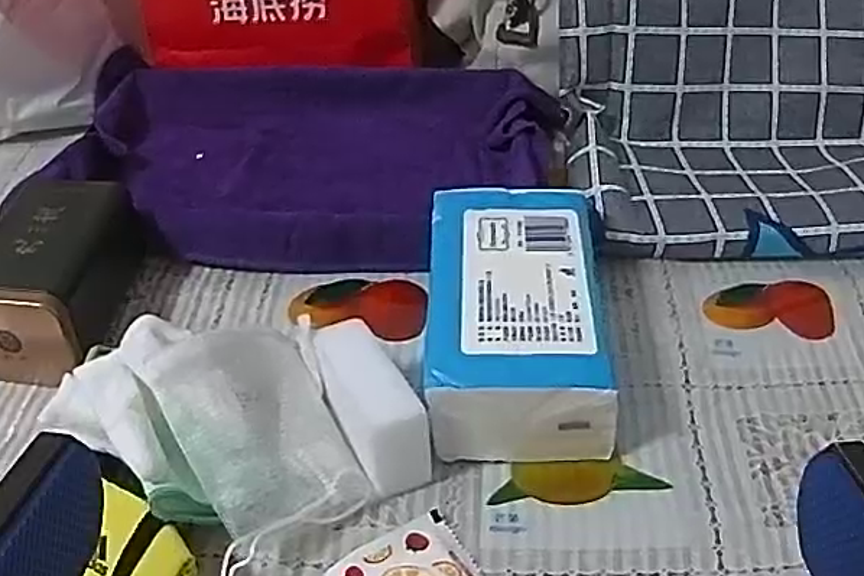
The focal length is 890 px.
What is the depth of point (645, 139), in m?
0.650
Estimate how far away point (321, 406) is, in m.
0.429
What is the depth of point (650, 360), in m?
0.484
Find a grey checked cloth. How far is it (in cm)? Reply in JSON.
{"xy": [726, 0], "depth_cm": 62.6}
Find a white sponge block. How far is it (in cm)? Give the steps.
Pixel: (364, 386)
Edge pixels: (335, 324), (416, 486)
Size in the image = sqrt((416 - 335)^2 + (486 - 324)^2) = 181 px
True size ≈ 8.9 cm
Distance from the camera = focal length * true size / size in the image = 890 * 8.9 / 181 = 43.8 cm
